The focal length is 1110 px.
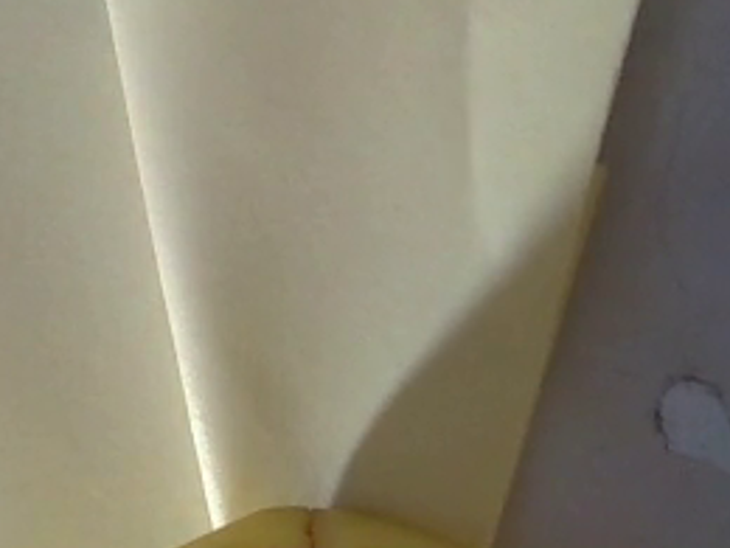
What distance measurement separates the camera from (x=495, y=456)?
0.281ft

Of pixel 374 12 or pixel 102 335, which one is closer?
pixel 374 12

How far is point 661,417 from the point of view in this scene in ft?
0.27

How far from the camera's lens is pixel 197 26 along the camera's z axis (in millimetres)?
83

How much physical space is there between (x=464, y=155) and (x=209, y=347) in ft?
0.09

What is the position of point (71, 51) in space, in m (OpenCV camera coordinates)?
(-0.024, -0.018, 0.090)

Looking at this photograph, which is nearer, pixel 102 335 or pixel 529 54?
pixel 529 54

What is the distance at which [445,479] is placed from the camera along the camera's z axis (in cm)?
8.8

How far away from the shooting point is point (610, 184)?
78mm

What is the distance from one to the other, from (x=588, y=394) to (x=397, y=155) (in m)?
0.02

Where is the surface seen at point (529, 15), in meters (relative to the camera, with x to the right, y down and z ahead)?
(0.011, -0.017, 0.074)

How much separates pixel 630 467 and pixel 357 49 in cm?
3.7

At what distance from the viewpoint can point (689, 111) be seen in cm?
7.4

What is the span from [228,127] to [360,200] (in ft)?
0.04

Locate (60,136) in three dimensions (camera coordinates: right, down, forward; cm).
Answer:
(-2.6, -1.2, 9.3)

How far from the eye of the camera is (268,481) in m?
0.09

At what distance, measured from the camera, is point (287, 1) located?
8.0 centimetres

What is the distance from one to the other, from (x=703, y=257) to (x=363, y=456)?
31 mm

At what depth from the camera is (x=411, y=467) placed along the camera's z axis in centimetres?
8.8

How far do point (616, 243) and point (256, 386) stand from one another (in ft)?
0.10
